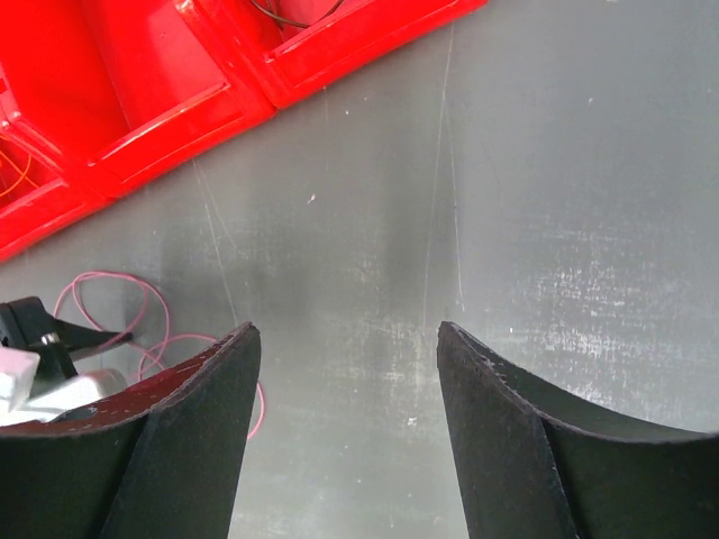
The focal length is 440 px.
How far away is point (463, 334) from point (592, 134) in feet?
0.52

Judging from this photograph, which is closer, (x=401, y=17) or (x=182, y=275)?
(x=401, y=17)

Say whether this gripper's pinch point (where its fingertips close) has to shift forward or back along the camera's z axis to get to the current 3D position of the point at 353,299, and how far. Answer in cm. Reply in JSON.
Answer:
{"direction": "forward", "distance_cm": 12.1}

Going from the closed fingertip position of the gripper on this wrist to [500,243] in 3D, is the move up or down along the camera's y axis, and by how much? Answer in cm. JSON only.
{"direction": "up", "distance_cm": 3.7}

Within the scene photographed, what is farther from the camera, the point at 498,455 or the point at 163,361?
the point at 163,361

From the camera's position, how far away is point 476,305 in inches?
9.88

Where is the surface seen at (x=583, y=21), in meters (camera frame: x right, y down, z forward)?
(0.115, -0.129, 0.223)

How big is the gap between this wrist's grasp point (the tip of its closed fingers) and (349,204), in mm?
131

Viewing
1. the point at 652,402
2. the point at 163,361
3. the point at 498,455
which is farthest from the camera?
the point at 163,361

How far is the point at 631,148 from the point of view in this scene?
0.731 ft

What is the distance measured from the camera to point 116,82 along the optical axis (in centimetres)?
29.4

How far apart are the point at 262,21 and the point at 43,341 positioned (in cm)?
19.6

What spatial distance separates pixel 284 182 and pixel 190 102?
0.07 meters

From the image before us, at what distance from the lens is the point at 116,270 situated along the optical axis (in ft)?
1.03

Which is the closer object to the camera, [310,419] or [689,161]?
[689,161]

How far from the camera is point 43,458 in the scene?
0.147 ft

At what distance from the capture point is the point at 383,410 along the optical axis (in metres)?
0.27

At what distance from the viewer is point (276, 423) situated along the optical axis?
293 millimetres

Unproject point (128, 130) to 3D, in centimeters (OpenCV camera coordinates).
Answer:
(-15.4, -9.5, 29.2)

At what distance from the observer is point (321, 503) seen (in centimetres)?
29.0

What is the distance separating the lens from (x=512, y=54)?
233mm

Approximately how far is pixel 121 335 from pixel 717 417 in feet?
1.20

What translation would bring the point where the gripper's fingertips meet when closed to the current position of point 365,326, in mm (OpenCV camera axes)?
(8, 12, 121)

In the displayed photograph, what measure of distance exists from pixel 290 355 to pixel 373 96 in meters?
0.17

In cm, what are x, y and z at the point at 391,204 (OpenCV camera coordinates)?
(1.9, -4.0, 25.8)

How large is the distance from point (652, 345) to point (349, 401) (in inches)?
6.79

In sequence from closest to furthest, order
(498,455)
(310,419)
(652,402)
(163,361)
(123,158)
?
(498,455) → (652,402) → (123,158) → (310,419) → (163,361)
